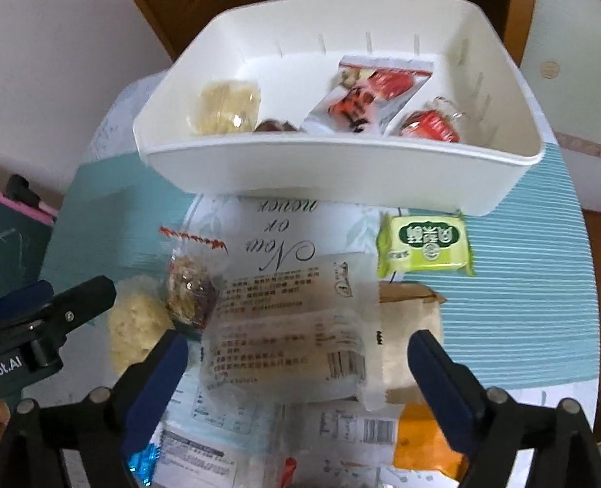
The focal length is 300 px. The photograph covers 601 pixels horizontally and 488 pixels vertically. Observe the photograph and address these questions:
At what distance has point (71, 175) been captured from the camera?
2.625ft

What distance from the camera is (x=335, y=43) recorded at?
1.031ft

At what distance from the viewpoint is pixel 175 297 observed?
0.211 meters

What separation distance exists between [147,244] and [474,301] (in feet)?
0.987

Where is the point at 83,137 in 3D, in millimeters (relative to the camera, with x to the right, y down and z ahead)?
(-786, -392, 825)

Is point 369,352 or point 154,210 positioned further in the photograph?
point 154,210

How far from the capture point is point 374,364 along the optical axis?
0.153 m

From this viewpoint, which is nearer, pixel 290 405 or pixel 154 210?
pixel 290 405

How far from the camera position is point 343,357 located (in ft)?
0.486

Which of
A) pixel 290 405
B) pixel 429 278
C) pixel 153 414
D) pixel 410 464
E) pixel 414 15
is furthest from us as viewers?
pixel 414 15

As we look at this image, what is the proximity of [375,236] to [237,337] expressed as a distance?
0.127 meters

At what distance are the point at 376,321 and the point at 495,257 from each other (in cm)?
11.2

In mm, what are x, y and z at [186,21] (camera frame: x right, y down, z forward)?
(-509, -1006, 996)

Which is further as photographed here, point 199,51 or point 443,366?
point 199,51

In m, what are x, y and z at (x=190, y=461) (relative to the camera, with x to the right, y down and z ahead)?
(-0.072, 0.143, 0.148)

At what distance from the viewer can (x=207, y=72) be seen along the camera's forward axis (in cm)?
29.8

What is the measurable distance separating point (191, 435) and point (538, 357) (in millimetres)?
254

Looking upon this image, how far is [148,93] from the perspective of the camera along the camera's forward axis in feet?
1.345

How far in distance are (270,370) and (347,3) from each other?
1.205 feet

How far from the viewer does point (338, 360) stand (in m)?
0.147

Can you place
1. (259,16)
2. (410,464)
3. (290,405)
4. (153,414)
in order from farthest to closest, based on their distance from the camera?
1. (259,16)
2. (290,405)
3. (410,464)
4. (153,414)

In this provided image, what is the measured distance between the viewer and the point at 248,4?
91.7 cm

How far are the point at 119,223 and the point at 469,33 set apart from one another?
0.458 meters
